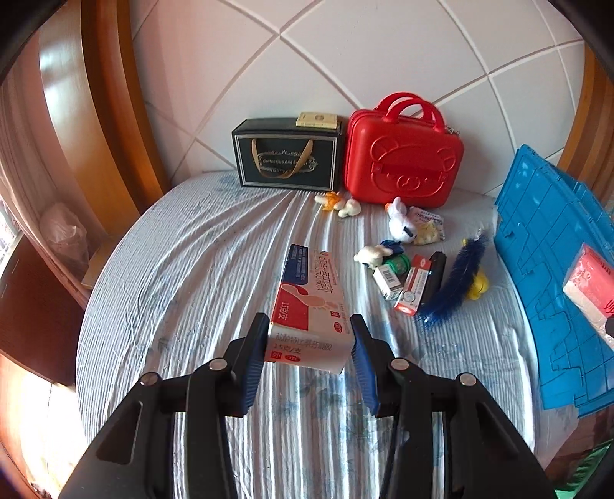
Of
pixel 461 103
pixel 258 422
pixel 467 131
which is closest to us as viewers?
pixel 258 422

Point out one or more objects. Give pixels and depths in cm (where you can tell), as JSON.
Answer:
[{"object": "red bear case", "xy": [401, 157], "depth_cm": 46.9}, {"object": "green tape roll", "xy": [397, 264], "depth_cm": 43.4}, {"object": "dark gift bag", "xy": [288, 159], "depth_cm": 56.3}, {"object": "crate", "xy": [545, 261]}, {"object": "tissue pack", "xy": [591, 284]}, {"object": "striped bedsheet", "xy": [200, 269], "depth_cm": 47.0}]

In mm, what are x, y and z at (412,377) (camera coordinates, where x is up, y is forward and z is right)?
(-40, 68, 37)

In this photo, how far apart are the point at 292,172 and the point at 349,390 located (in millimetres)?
513

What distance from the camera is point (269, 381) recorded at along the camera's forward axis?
1.104 ft

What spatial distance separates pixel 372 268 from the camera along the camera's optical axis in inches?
17.94

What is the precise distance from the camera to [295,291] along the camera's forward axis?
13.0 cm

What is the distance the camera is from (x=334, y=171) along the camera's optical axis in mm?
572

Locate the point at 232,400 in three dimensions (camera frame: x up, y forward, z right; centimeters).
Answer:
(-4.7, 6.6, -2.5)

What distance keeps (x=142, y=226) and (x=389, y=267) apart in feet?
2.162

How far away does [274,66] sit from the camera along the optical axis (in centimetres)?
46.3

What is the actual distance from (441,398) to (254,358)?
73 mm

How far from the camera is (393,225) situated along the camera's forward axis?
50.1 cm

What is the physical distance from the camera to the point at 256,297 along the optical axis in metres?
0.431

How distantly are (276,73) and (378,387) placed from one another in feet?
2.248

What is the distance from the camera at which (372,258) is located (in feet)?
1.435

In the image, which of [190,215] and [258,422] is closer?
[258,422]

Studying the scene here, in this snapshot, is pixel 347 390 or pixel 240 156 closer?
pixel 347 390
